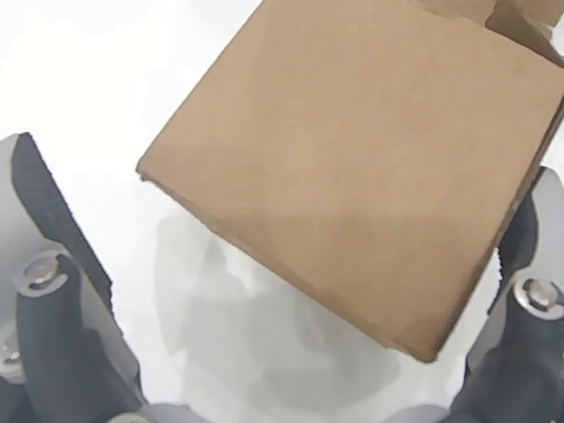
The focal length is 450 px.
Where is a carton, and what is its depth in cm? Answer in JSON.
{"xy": [364, 154], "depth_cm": 10.1}
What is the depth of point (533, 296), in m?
0.082
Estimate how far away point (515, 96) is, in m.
0.106
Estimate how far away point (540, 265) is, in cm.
9.1
